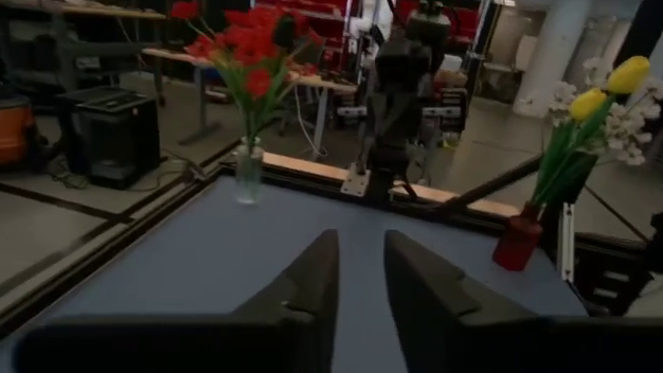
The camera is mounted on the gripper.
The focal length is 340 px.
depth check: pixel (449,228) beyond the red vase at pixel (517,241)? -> Yep.
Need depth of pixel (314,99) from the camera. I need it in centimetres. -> 367.7 cm.
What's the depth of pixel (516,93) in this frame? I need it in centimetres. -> 482.2 cm.
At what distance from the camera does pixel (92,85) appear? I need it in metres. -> 3.304 m.
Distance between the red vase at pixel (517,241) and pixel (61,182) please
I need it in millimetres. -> 2655 mm.
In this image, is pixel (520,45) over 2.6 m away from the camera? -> Yep.
